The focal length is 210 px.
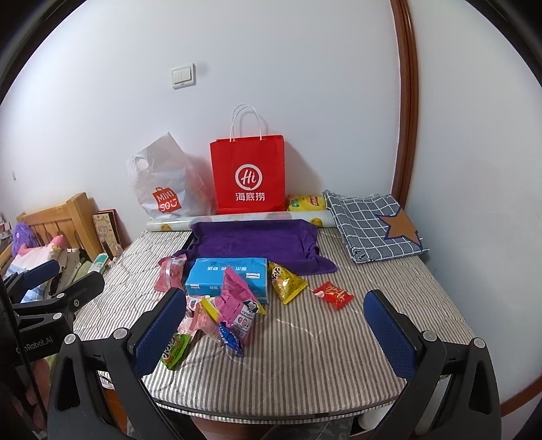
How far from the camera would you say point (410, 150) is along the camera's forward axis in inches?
24.18

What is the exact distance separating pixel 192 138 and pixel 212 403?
2.457 feet

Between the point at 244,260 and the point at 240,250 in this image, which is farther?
the point at 240,250

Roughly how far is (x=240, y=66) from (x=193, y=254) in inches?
23.89

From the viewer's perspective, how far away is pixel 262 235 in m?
0.606

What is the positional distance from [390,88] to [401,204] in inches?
18.14

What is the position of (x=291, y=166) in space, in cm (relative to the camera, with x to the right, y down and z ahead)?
(5.7, -22.6, 71.6)

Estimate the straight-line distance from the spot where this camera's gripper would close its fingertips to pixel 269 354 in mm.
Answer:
230

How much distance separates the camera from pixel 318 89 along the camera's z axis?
0.565 m

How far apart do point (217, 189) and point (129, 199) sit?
475 mm

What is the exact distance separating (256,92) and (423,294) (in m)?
0.749

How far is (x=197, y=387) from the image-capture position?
0.230 metres

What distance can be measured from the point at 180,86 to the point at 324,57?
498 mm

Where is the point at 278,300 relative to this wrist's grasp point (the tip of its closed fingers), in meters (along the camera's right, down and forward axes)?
(0.004, 0.103, 0.269)

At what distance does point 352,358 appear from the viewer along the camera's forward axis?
27.6 cm

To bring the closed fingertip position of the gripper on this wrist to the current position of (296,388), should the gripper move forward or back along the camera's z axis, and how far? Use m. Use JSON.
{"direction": "forward", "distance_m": 0.109}

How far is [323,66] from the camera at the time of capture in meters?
0.518

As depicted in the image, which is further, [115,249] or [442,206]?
[115,249]

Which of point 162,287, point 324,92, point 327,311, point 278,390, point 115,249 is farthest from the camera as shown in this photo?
point 115,249

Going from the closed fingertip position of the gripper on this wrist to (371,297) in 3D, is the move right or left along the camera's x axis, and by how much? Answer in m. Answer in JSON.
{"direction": "right", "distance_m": 0.050}

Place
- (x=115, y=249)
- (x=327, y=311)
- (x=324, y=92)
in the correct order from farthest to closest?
(x=115, y=249), (x=324, y=92), (x=327, y=311)

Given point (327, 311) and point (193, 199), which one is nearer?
point (327, 311)

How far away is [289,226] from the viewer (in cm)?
62.2

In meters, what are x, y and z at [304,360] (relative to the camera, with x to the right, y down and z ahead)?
(0.046, 0.205, 0.279)

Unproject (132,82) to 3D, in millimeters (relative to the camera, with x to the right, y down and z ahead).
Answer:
(-547, -565, 498)

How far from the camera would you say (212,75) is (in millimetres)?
531

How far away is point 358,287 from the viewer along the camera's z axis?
0.420 meters
